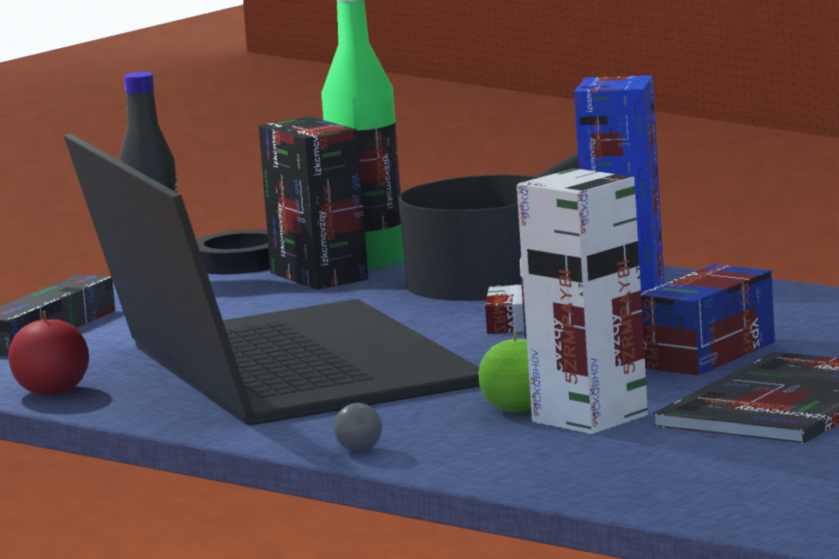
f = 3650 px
[request] How far away does the point at x=281, y=206 sit from the point where this was shot? In feet, please.
[reply] Approximately 12.6 feet.
[request] please estimate depth for the point at x=90, y=147
In feet, please.
[reply] Roughly 11.5 feet.
[request] depth of the laptop seen at x=265, y=346
In feet, please.
[reply] Close to 11.6 feet.
[request] what depth is the book seen at x=764, y=400 at
In feet, please.
[reply] The depth is 10.6 feet.
